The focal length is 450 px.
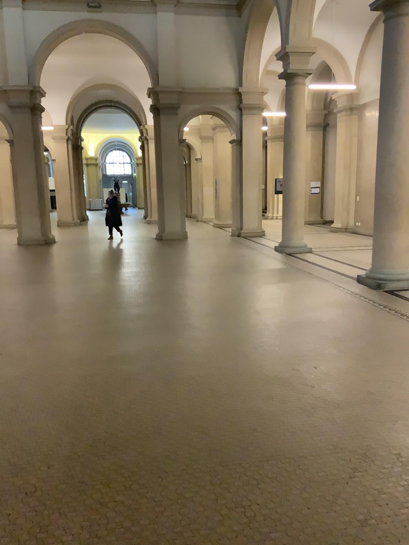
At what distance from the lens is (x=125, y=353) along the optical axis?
14.3 ft

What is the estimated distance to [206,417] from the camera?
3125mm

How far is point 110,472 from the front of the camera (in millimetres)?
2535

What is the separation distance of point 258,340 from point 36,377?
2.12 metres

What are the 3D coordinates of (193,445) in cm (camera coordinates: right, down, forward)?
(-6, 110, 279)

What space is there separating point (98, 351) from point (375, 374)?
254cm

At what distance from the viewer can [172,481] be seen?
8.05 feet

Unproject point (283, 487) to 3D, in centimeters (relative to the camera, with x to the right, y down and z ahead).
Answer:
(42, 116, 238)

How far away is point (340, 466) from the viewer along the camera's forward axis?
2553 millimetres

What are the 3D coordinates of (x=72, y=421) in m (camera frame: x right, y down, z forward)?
(-0.90, 1.06, 3.11)

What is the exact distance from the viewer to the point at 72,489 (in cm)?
240

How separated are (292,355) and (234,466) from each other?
1792mm

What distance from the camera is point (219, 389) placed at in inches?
140

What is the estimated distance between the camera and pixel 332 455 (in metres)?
2.65

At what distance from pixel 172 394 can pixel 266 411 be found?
2.43 ft

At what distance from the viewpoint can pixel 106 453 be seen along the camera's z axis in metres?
2.72
